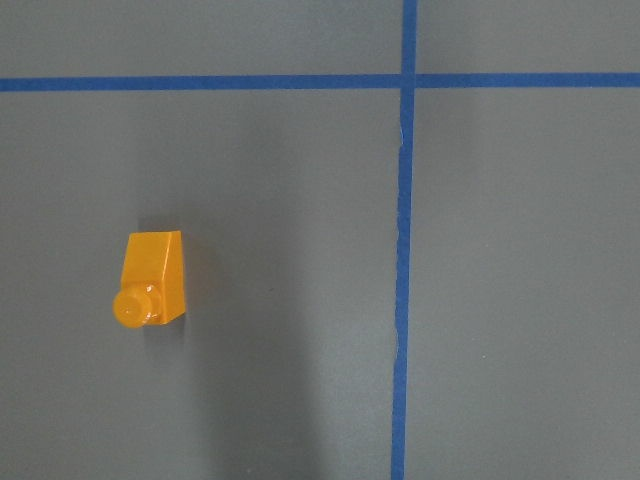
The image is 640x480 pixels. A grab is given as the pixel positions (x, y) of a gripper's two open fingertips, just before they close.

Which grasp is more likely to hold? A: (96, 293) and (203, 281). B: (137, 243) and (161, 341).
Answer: A

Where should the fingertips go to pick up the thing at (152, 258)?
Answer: [[111, 278], [184, 275]]

